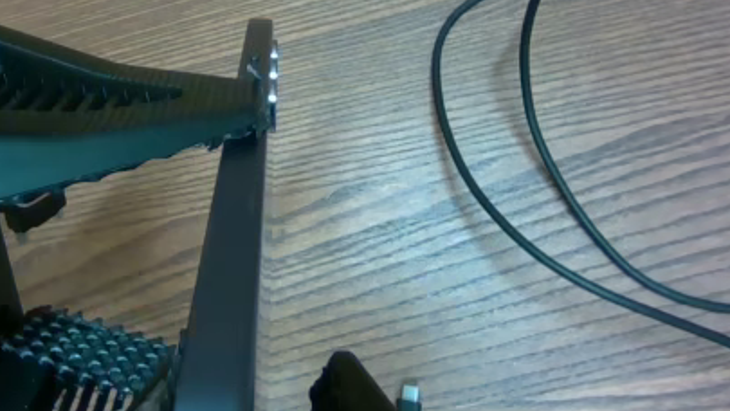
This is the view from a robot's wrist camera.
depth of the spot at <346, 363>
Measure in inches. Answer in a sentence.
The range from the camera to the spot at <346, 363> is 3.5in.
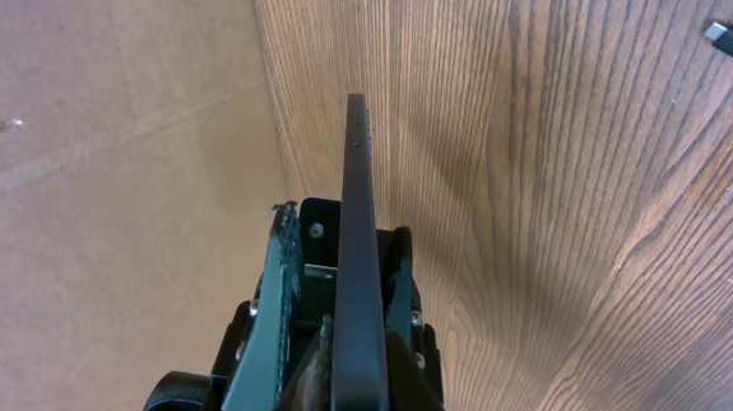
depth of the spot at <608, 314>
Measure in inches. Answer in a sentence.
The range from the camera to the spot at <608, 314> is 13.7in.
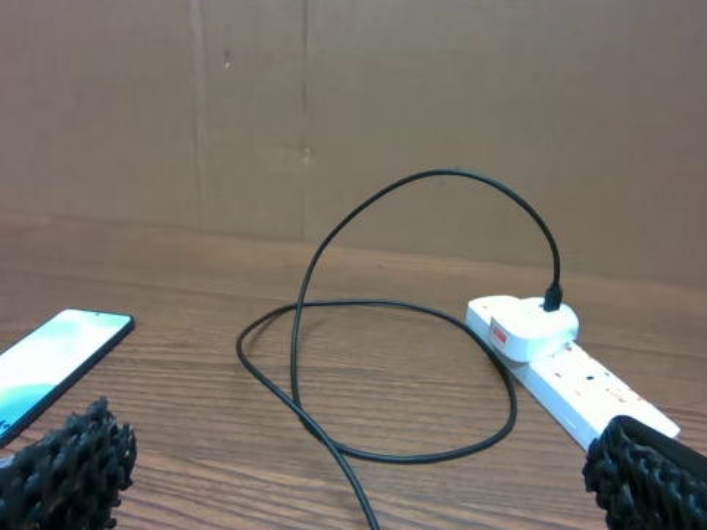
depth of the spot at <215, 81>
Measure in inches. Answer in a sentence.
The range from the camera to the spot at <215, 81> is 23.6in.
